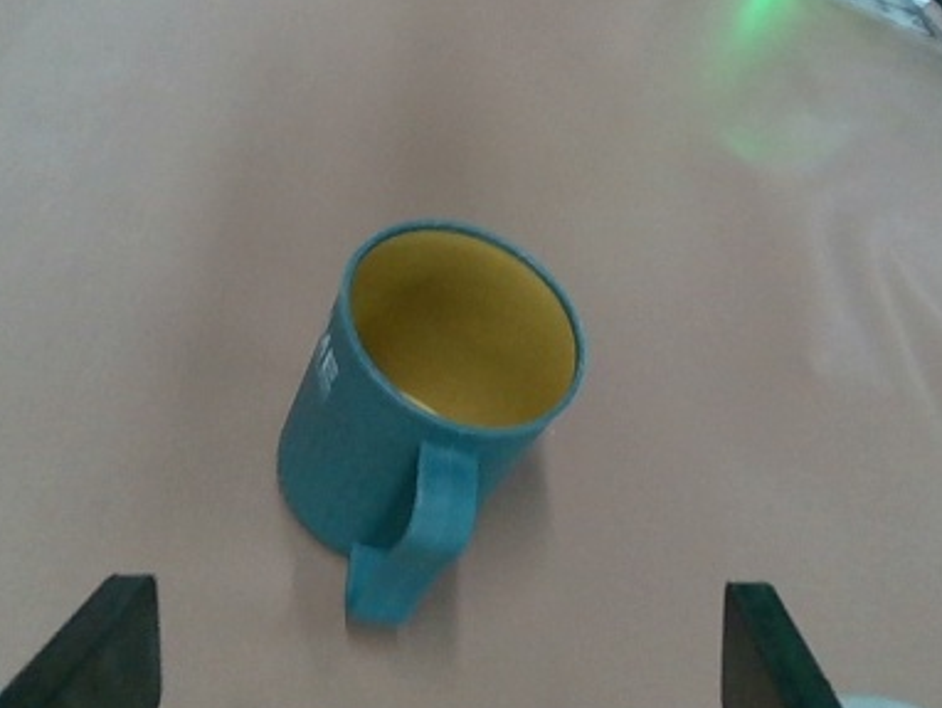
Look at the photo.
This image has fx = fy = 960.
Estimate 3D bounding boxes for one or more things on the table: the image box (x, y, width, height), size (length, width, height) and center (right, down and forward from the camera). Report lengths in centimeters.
blue mug: [279, 220, 305, 407]; [9.4, 7.8, 9.7]; [-2.4, 2.3, 32.4] cm

